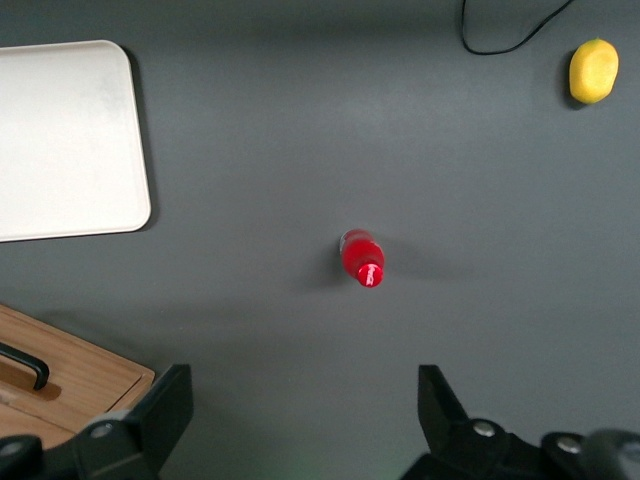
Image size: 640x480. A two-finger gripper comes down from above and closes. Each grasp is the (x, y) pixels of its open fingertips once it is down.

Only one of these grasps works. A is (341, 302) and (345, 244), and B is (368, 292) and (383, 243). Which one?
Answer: B

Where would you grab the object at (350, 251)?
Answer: [[334, 263], [398, 265]]

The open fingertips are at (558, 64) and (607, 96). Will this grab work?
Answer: Yes

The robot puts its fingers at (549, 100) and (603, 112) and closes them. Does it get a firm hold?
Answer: No

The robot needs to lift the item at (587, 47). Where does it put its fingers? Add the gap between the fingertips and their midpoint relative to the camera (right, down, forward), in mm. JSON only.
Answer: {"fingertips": [[578, 106], [587, 40]], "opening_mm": 90, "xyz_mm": [373, -241, 551]}

